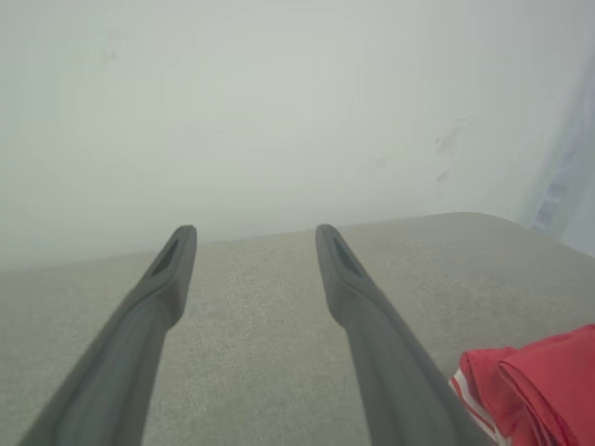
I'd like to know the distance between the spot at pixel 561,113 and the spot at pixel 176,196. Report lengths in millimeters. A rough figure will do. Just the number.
1057

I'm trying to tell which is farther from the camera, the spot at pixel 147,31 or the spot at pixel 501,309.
spot at pixel 147,31

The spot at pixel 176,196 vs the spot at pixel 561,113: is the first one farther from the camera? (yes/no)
no

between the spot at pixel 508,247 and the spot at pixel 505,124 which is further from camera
spot at pixel 505,124

